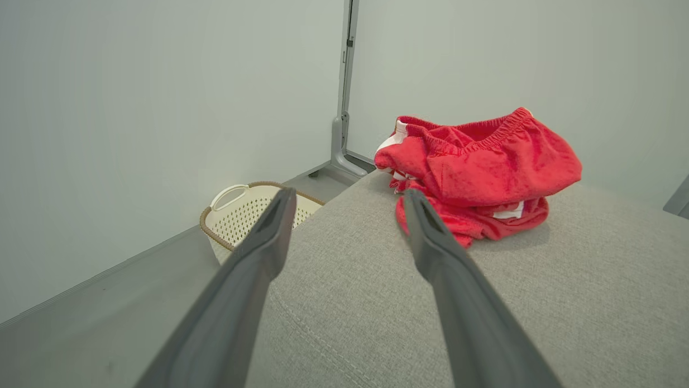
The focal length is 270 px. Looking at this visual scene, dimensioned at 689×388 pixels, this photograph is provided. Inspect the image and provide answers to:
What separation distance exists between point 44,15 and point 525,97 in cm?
97.5

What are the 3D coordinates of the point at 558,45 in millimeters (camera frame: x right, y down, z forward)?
(511, -354, 623)

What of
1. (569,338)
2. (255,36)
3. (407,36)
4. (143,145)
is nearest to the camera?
(569,338)

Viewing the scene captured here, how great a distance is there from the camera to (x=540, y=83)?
674 millimetres

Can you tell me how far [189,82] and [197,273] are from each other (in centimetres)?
44.7

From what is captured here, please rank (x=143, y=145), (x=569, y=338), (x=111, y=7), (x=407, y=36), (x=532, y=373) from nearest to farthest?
(x=532, y=373) < (x=569, y=338) < (x=111, y=7) < (x=143, y=145) < (x=407, y=36)

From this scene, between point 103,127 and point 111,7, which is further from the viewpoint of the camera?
point 103,127

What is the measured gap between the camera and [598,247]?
1.000 feet

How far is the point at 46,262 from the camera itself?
467 millimetres

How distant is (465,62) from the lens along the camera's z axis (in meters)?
0.759

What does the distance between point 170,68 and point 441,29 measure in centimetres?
70.4

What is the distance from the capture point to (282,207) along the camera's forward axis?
0.092 metres

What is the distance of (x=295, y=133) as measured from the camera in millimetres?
846

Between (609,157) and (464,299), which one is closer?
(464,299)

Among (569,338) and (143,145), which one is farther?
(143,145)

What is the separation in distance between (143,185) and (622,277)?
755 mm

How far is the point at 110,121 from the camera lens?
0.457m

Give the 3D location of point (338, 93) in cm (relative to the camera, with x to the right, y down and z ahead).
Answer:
(-2.0, -35.7, 95.0)

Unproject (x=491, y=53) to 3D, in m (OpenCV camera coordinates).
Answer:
(0.396, -0.378, 0.712)

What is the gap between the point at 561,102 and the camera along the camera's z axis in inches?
26.11

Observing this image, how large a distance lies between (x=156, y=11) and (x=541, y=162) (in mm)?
621

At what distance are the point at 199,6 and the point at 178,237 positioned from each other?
1.676 ft

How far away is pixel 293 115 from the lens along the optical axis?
807mm
